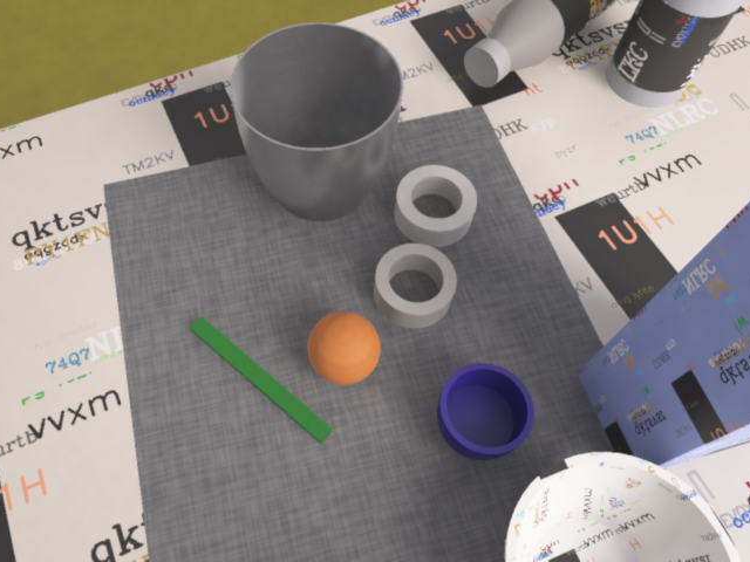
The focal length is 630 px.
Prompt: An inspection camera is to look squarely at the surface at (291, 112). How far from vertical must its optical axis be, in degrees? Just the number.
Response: 76

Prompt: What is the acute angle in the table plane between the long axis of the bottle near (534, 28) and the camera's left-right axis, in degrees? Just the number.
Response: 46

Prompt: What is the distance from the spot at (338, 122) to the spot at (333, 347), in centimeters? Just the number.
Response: 17.1

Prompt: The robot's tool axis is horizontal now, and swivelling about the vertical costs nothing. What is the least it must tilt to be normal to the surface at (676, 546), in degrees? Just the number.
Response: 25

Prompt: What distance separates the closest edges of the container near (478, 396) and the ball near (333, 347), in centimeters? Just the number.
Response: 3.7

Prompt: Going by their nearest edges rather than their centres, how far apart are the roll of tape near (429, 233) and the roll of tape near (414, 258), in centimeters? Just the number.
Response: 1.1

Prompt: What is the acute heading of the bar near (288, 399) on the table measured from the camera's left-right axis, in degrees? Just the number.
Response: 39

